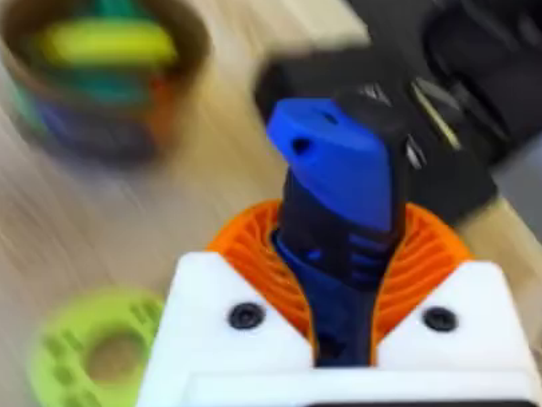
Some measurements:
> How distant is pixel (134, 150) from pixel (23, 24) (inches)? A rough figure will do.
4 in
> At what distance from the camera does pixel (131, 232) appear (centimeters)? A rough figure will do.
39 cm
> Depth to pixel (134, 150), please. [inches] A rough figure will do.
15 in
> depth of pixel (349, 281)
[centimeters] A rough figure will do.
17 cm
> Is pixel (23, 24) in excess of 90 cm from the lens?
no
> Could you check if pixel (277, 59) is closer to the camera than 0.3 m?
no
